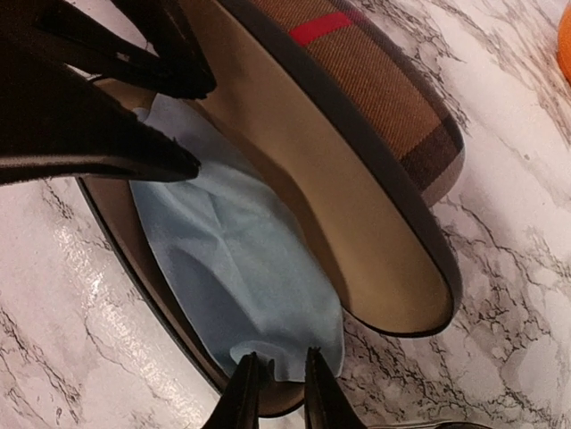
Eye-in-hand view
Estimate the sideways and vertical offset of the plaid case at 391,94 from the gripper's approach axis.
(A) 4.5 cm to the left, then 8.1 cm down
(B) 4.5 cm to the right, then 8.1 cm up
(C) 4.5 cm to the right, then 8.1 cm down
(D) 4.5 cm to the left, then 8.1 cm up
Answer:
B
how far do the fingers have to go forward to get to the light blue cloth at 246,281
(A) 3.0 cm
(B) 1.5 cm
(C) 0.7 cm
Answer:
A
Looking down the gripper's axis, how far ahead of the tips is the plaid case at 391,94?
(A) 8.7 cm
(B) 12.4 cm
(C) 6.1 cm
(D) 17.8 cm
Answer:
C
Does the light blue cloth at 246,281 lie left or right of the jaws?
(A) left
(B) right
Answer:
A
